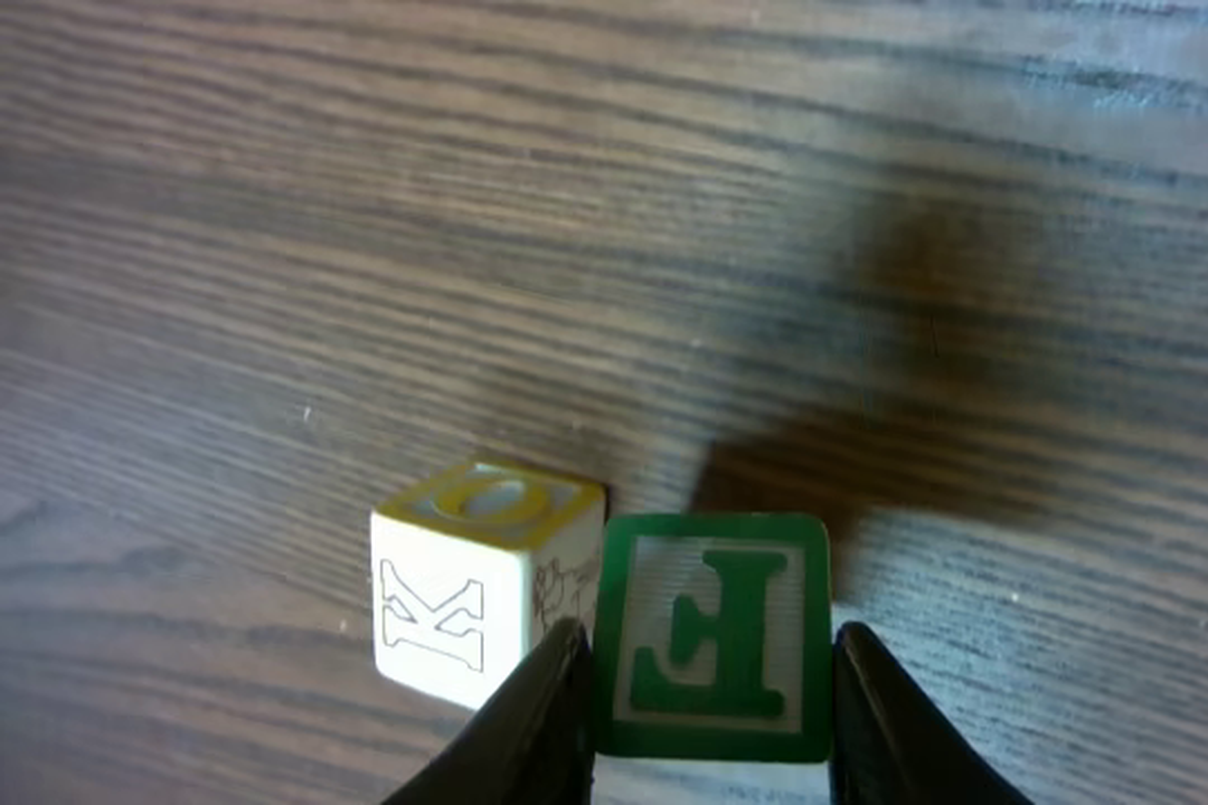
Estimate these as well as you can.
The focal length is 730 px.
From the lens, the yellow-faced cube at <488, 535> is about 11 centimetres away.
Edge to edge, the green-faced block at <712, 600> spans 3 centimetres.
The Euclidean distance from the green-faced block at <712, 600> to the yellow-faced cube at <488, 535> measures 4 centimetres.
